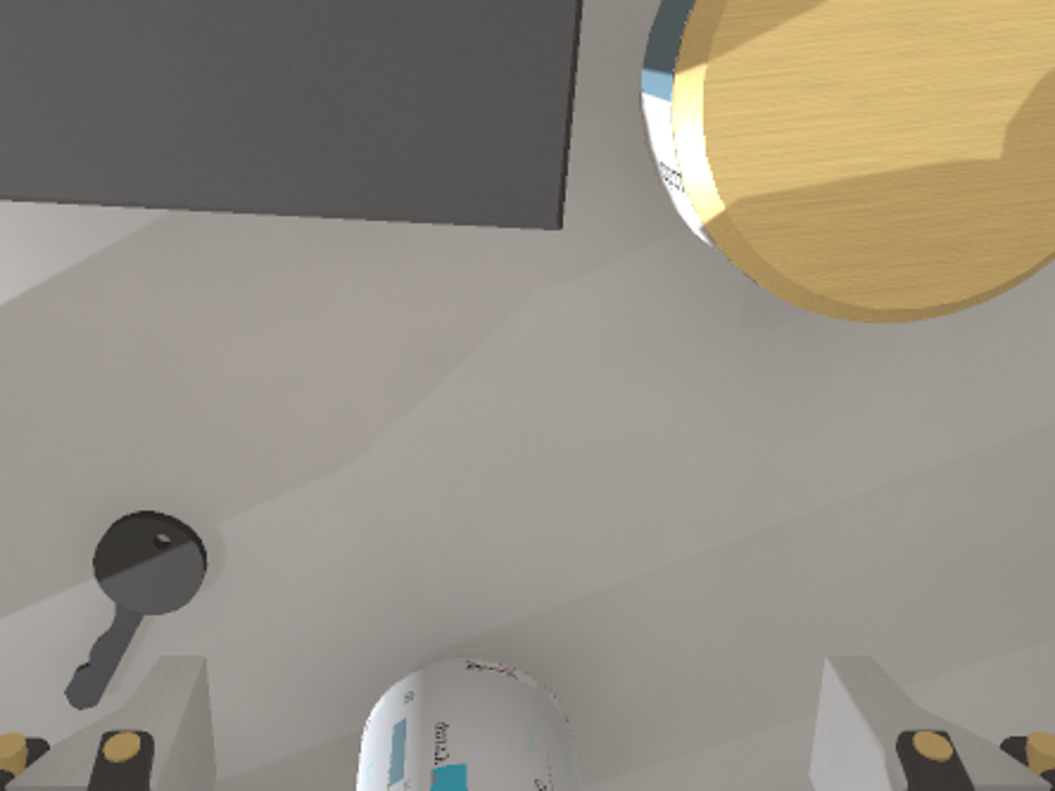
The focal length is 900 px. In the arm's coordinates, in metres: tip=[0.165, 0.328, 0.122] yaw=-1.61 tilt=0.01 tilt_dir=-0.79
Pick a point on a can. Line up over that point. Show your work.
Can: pixel (904, 72)
Going straight down, the gripper lands at: (491, 490)
Error right in the picture ≈ 0.067 m
Error up in the picture ≈ 0.098 m
Picture right, in the arm's axes = (cos(yaw), sin(yaw)) = (cos(-1.61), sin(-1.61)) = (-0.039, -0.999)
Picture up, in the arm's axes = (-sin(yaw), cos(yaw)) = (0.999, -0.039)
Move = error right × picture right + error up × picture up = 0.067 × (-0.039, -0.999) + 0.098 × (0.999, -0.039) = (0.095, -0.071) m
Goal = tip + move = (0.165, 0.328) + (0.095, -0.071) = (0.260, 0.257) m
Distance to move = √(0.095² + (-0.071)²) = 0.119 m
Lined up before moving (within 0.02 m)? 0.119 ≥ 0.02, so no
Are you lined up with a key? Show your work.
Key: pixel (136, 590)
Going straight down, the gripper lands at: (491, 490)
Error right in the picture ≈ -0.084 m
Error up in the picture ≈ -0.023 m
Picture right, in the arm's axes = (cos(yaw), sin(yaw)) = (cos(-1.61), sin(-1.61)) = (-0.039, -0.999)
Picture up, in the arm's axes = (-sin(yaw), cos(yaw)) = (0.999, -0.039)
Move = error right × picture right + error up × picture up = -0.084 × (-0.039, -0.999) + (-0.023) × (0.999, -0.039) = (-0.020, 0.085) m
Goal = tip + move = (0.165, 0.328) + (-0.020, 0.085) = (0.145, 0.413) m
Distance to move = √((-0.020)² + 0.085²) = 0.087 m
Lined up (within 0.02 m)? 0.087 ≥ 0.02, so no
